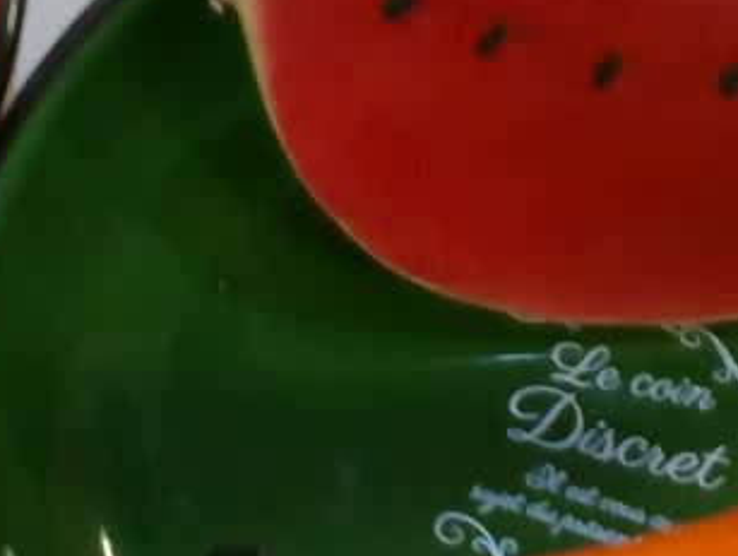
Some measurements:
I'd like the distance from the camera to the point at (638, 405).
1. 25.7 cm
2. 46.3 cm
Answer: 1
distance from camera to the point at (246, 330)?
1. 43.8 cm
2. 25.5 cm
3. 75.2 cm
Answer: 2
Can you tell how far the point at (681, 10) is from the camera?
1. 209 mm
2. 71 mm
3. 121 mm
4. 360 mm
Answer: 1
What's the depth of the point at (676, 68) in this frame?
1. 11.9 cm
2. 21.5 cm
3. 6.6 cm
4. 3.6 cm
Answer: 2
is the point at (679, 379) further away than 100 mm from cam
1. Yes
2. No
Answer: 1
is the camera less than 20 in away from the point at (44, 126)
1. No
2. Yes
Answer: 2
